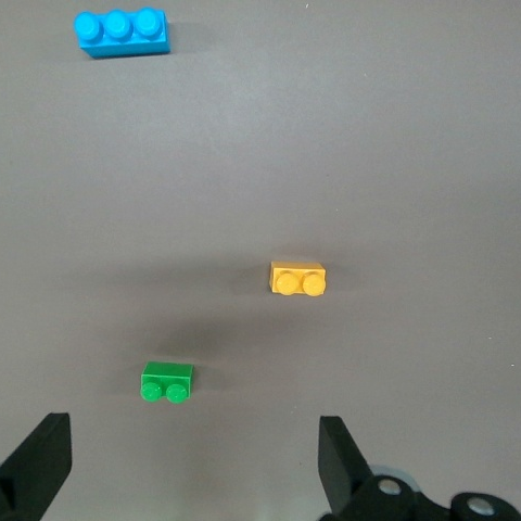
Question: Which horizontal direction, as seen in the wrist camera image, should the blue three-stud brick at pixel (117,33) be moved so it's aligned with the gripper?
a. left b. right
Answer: b

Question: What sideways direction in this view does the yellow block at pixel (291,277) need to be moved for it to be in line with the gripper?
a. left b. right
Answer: a

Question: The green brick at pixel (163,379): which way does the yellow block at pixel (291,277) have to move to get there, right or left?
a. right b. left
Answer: b

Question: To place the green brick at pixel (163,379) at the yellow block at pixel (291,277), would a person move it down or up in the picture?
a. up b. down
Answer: a

